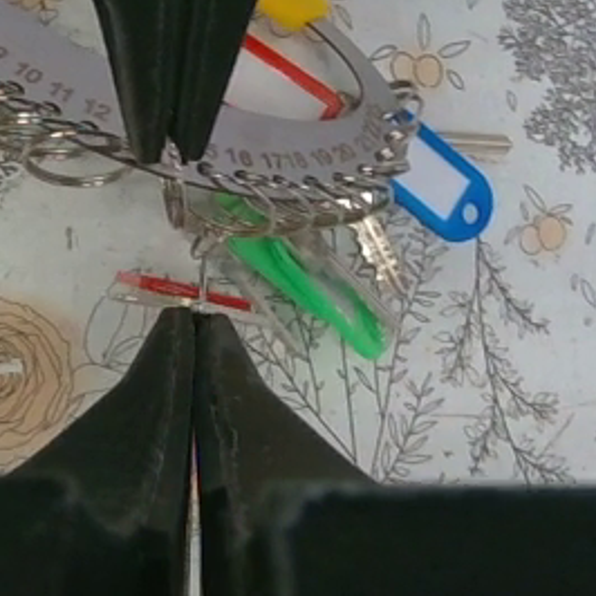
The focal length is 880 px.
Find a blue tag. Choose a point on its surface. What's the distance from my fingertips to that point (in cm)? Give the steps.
Where the fingertips would meet: pixel (196, 335), depth ≈ 14.9 cm
Blue tag: pixel (444, 191), depth ≈ 24.6 cm
Forward = object depth − fingertip depth = 24.6 − 14.9 = 9.7 cm
Right of the fingertips ≈ 6.9 cm
Down from the fingertips ≈ -2.8 cm
Distance = √(forward² + right² + down²) = √(9.7² + 6.9² + (-2.8)²) = 12.2 cm
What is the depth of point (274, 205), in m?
0.173
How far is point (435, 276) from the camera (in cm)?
24.6
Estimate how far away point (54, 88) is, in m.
0.165
